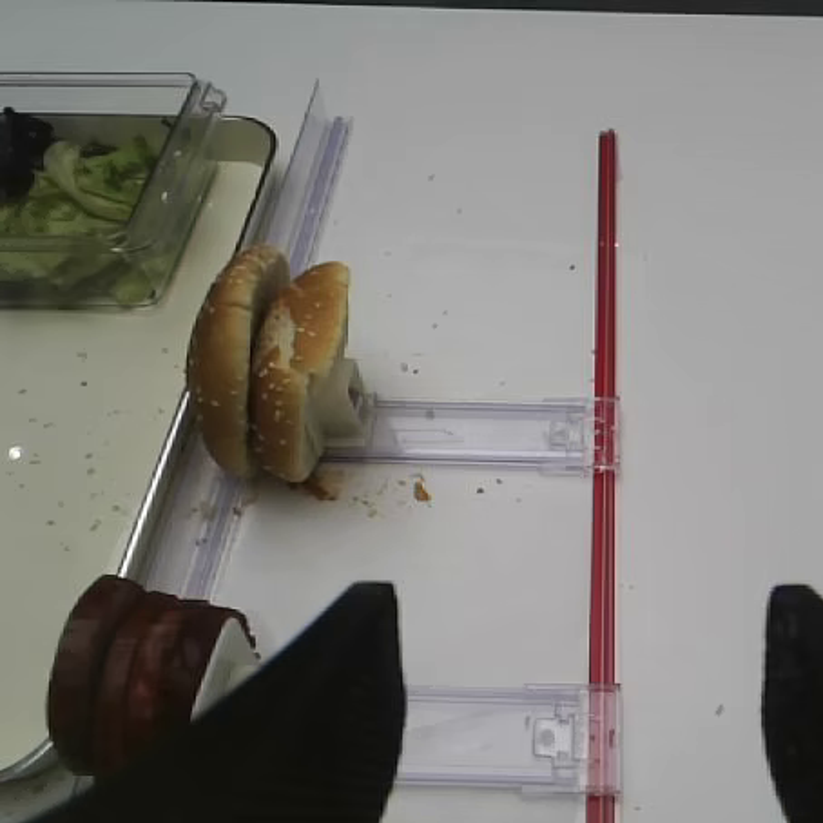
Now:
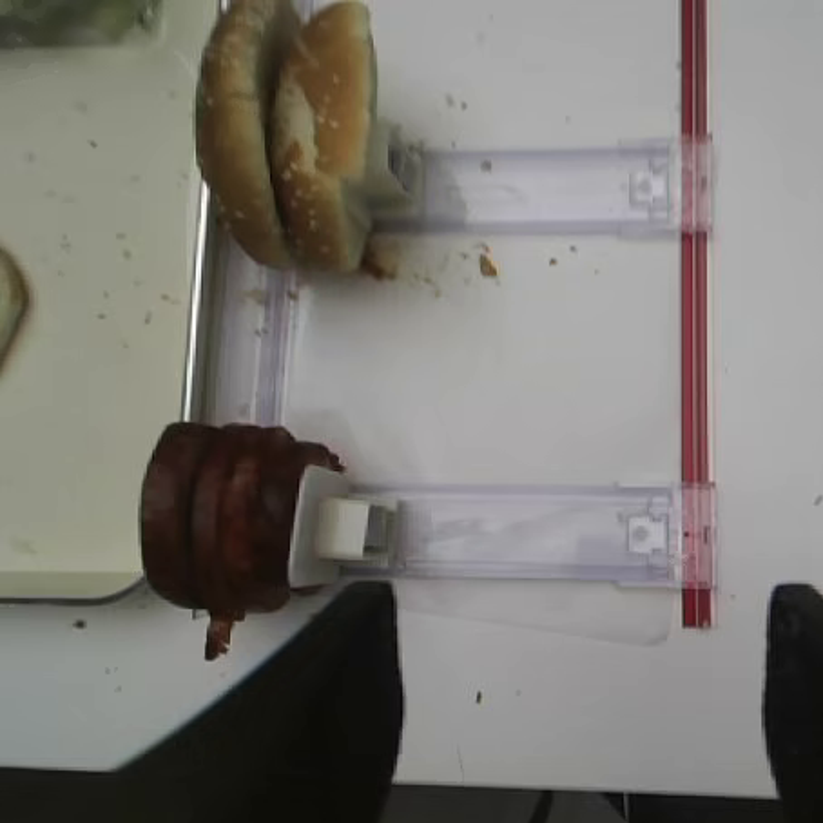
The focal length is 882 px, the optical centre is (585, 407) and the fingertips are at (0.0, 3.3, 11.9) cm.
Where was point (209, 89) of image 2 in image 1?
[213, 301]
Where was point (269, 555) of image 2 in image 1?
[173, 705]
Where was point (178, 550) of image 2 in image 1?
[84, 697]
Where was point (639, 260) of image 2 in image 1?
[556, 493]
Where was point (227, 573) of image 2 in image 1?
[126, 725]
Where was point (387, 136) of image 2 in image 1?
[350, 370]
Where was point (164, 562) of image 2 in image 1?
[65, 702]
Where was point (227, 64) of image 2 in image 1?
[233, 282]
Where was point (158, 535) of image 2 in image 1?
[67, 673]
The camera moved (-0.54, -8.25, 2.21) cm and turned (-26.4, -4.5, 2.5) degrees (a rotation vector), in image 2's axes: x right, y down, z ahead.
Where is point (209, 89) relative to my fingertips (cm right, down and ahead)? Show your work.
Same point in image 1: (213, 301)
Lens distortion: small
Without the rotation = (213, 301) rotated by (26.4, 4.5, -2.5) degrees = (221, -140)
Shift in y = -140 - 89 = -229 px
Pixels from centre = -140 - 407 = -547 px
Depth = (focal length * move down - pixels from centre * move ahead) / shift = (882 * (-8.25) - (-547) * 2.21) / (-229) = (-7276.5 - (-1208.87)) / (-229) = -6067.63 / (-229) = 26.5 cm
Right of the camera: about -11.2 cm
Down from the camera: about -9.4 cm
From the fingertips = (right, down, depth) - fingertips = (-11.2, -9.4, 26.5) - (0.0, 3.3, 11.9) = (-11.2, -12.7, 14.6) cm
If I closed now, would that point be between the fingertips? no
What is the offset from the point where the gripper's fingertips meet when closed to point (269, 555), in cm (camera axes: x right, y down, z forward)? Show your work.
Same point in image 1: (173, 705)
Lens distortion: small
Without the rotation = (173, 705) rotated by (26.4, 4.5, -2.5) degrees = (276, 299)
Shift in y = 299 - 555 = -256 px
Pixels from centre = 299 - 407 = -108 px
Depth = (focal length * move down - pixels from centre * move ahead) / shift = (882 * (-8.25) - (-108) * 2.21) / (-256) = (-7276.5 - (-238.68)) / (-256) = -7037.82 / (-256) = 27.5 cm
Right of the camera = (x - centre x) * depth / focal length = (269 - 585) * 27.5 / 882 = -9.9 cm
Down from the camera = (y - centre y) * depth / focal length = (555 - 407) * 27.5 / 882 = 4.6 cm
From the fingertips = (right, down, depth) - fingertips = (-9.9, 4.6, 27.5) - (0.0, 3.3, 11.9) = (-9.9, 1.3, 15.6) cm
If I closed now, would that point be between the fingertips? no
